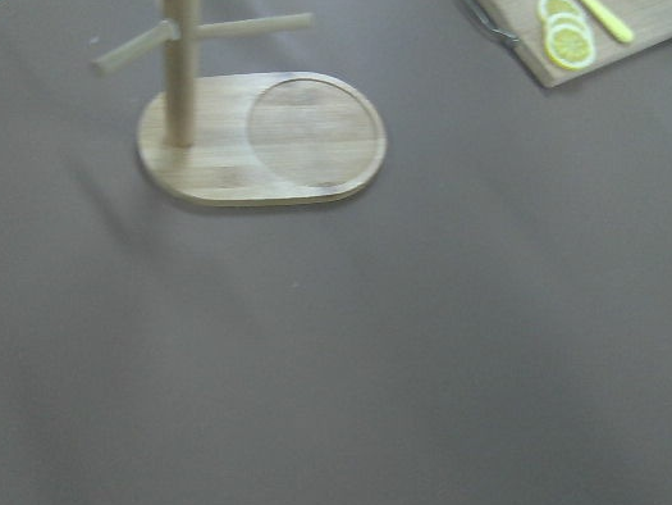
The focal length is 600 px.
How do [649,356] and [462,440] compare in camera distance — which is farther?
[649,356]

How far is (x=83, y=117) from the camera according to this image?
51.1cm

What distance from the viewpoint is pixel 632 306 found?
0.541 m

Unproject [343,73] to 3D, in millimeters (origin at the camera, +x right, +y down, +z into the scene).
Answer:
(8, -176, 595)

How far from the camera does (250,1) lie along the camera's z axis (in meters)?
0.612

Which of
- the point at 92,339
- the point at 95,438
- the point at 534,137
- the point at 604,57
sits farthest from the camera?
the point at 604,57

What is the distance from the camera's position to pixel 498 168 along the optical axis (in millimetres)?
581

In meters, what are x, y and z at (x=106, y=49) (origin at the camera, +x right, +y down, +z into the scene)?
(-0.208, -0.184, 0.548)

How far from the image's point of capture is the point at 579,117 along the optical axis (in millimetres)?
637

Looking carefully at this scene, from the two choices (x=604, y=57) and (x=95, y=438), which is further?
(x=604, y=57)

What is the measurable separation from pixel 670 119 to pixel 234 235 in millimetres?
504

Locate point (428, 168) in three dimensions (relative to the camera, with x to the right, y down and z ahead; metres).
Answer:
(0.087, -0.079, 0.563)

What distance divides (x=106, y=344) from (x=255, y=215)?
0.512ft

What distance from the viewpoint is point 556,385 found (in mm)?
489

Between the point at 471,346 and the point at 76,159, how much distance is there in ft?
1.179

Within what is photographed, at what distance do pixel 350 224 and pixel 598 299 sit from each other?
23.5 cm

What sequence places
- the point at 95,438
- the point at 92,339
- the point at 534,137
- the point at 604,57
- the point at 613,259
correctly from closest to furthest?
the point at 95,438, the point at 92,339, the point at 613,259, the point at 534,137, the point at 604,57

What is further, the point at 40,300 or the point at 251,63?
the point at 251,63

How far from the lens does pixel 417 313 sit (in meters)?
0.492

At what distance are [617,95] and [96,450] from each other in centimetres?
62.5

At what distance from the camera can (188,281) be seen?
464 millimetres

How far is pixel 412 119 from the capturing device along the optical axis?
1.925ft

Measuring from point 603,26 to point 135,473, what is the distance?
66.3 cm
